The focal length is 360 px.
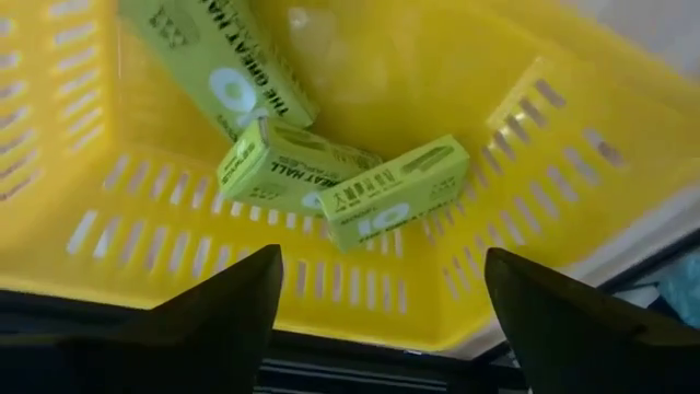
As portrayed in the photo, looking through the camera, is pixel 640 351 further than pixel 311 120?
No

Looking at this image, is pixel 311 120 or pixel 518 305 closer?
pixel 518 305

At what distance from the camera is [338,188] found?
158mm

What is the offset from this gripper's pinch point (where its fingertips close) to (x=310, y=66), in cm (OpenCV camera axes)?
(-2.8, -7.6, 4.0)

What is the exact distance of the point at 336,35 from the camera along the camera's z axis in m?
0.142

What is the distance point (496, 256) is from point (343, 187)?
0.076 metres

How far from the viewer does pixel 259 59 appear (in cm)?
13.0

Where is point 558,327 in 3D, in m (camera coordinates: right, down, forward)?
(0.043, 0.027, 0.074)

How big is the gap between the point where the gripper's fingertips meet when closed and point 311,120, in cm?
7.4

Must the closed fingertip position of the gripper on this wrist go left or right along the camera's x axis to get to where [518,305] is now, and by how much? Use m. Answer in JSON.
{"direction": "right", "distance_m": 0.031}

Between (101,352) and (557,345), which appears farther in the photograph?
(557,345)

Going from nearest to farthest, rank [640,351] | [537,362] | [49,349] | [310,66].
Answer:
[49,349]
[640,351]
[537,362]
[310,66]

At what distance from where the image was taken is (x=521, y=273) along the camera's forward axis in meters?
0.087

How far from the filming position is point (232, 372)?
0.075 metres

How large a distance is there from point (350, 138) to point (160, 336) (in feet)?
0.441

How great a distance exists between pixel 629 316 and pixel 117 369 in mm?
82

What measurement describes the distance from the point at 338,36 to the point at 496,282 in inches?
4.32

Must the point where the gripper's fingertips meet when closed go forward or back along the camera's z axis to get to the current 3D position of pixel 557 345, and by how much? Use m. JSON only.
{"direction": "back", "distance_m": 0.035}

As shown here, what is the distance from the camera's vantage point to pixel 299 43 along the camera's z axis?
0.143 metres

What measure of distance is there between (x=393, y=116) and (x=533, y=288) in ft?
0.358

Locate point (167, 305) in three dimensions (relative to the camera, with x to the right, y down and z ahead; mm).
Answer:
(-36, 20, 69)

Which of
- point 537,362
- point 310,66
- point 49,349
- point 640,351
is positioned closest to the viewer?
point 49,349

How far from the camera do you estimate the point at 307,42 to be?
143mm

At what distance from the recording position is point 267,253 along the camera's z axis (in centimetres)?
10.1

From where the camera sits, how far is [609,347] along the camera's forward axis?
0.201 feet

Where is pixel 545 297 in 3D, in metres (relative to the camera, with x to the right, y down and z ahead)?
(0.043, 0.021, 0.078)

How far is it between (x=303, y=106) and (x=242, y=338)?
99 mm
